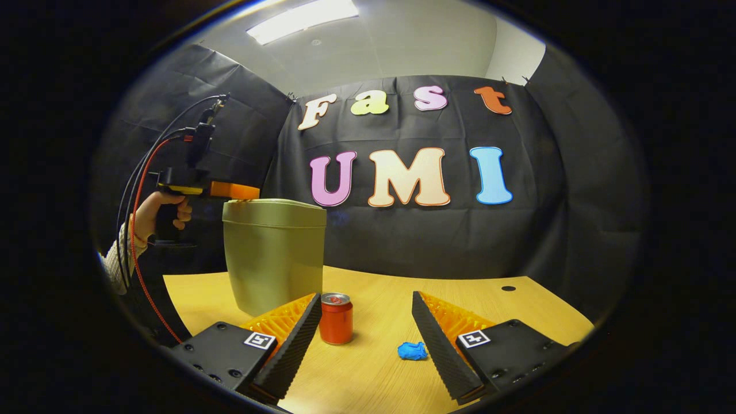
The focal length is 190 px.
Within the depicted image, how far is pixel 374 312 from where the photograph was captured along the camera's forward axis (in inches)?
15.89

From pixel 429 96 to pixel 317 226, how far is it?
1096 millimetres

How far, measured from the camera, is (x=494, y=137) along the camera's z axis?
69.7cm

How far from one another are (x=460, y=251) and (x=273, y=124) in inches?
58.49

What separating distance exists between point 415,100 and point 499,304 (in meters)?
1.214

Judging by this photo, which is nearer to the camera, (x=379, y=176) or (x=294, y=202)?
(x=294, y=202)

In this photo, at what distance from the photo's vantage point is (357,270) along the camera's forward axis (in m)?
0.806

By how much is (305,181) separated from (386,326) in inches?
35.45

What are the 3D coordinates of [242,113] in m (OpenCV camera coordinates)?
(-0.804, -0.717, 0.785)

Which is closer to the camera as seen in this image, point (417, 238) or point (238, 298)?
point (238, 298)

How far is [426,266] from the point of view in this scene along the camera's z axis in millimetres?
703

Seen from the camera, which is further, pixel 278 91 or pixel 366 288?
pixel 278 91

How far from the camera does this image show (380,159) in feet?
2.814

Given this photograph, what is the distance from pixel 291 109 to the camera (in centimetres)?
121.4

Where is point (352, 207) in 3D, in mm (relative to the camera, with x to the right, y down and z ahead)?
(-74, -27, 856)

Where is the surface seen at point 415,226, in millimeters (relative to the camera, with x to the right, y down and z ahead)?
(196, 66, 747)

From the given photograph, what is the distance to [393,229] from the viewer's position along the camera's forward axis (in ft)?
2.548

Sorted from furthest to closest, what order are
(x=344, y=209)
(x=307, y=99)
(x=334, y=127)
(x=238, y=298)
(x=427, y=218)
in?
(x=307, y=99) → (x=334, y=127) → (x=344, y=209) → (x=427, y=218) → (x=238, y=298)

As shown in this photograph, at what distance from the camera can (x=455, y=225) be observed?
69.1 cm

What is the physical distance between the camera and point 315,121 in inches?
42.53

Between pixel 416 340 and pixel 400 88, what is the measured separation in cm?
141.9

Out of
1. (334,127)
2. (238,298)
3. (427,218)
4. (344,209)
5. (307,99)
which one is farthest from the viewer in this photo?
(307,99)

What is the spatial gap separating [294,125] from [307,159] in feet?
1.443
